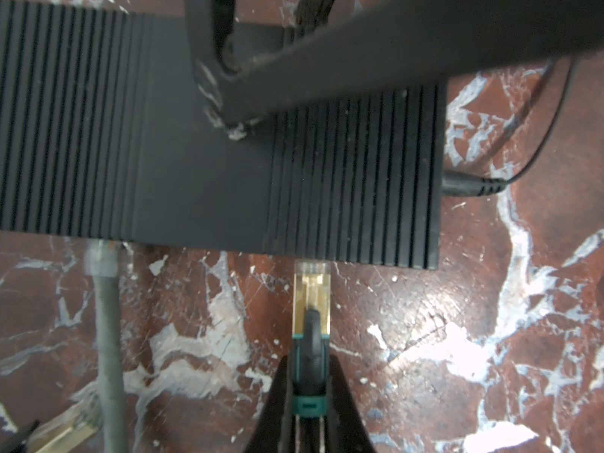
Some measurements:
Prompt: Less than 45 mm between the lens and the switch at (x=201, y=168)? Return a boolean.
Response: false

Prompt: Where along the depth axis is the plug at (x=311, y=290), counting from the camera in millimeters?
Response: approx. 81 mm

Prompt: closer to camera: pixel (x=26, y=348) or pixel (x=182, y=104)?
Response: pixel (x=182, y=104)

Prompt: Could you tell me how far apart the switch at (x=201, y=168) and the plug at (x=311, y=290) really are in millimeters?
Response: approx. 48 mm

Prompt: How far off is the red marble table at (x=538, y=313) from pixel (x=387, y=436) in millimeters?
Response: approx. 74 mm

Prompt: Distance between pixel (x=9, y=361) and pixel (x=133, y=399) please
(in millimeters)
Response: approx. 51 mm

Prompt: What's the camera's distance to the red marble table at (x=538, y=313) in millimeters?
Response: approx. 96 mm

